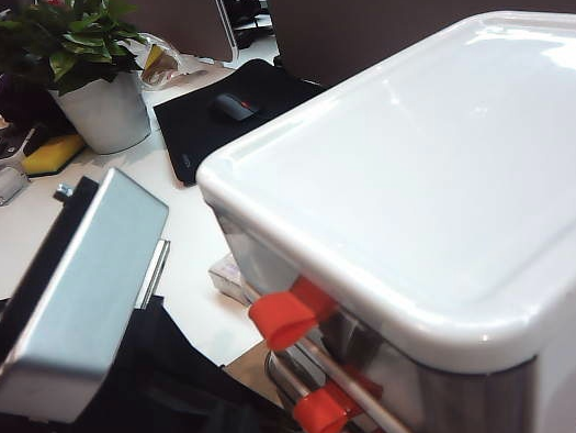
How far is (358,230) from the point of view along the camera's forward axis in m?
0.132

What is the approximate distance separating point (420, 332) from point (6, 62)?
89.9cm

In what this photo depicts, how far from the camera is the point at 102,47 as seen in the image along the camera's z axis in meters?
0.787

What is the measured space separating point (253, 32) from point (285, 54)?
1.394 feet

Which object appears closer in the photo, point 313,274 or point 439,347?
point 439,347

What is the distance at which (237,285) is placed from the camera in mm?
479

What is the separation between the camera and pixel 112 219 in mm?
148

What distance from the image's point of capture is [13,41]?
80.7cm

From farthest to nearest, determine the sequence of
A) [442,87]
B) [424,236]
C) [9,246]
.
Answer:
[9,246]
[442,87]
[424,236]

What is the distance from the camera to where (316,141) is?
0.178 m

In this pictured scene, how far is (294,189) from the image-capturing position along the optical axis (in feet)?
0.510

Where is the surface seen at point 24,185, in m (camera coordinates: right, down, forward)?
(-0.481, -0.057, 0.913)

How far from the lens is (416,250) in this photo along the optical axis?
4.72 inches

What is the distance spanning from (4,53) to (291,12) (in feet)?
1.564

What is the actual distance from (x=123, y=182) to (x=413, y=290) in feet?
0.321

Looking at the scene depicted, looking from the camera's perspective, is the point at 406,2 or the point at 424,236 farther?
the point at 406,2

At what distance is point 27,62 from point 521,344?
2.954ft

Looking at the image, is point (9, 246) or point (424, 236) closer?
point (424, 236)

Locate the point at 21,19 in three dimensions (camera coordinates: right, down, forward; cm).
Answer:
(-41.9, -30.9, 79.3)

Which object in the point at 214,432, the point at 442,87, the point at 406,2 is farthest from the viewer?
the point at 406,2

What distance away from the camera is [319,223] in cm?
13.8

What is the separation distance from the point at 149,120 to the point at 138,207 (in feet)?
2.860

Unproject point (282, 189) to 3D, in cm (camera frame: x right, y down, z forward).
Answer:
(-0.2, -0.8, 15.7)
